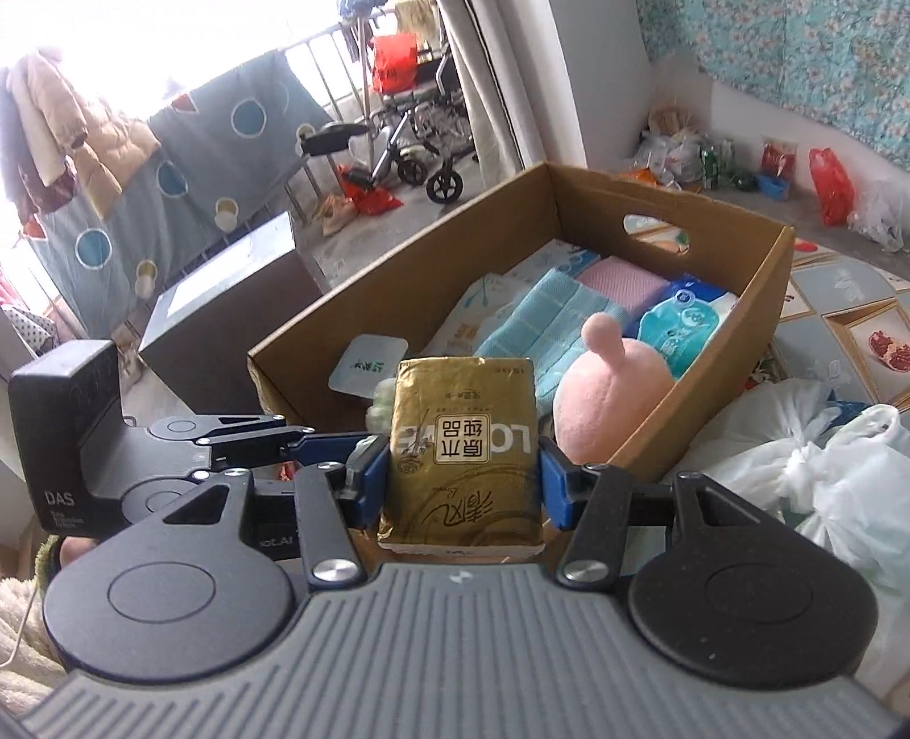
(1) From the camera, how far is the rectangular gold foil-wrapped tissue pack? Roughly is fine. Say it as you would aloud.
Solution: Five inches.
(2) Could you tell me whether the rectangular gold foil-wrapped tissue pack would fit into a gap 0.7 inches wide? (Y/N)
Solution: N.
